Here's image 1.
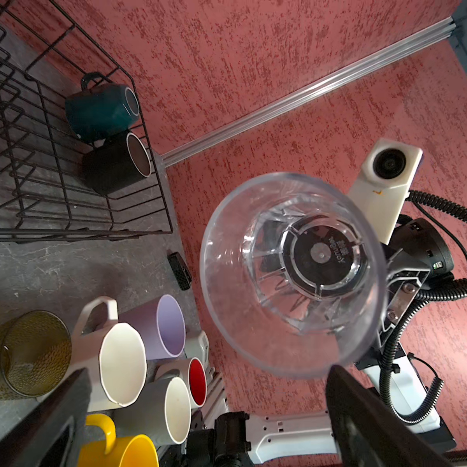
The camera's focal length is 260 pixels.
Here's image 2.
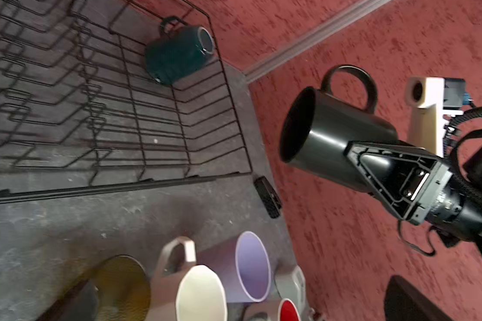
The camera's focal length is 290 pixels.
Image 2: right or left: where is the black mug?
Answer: Right
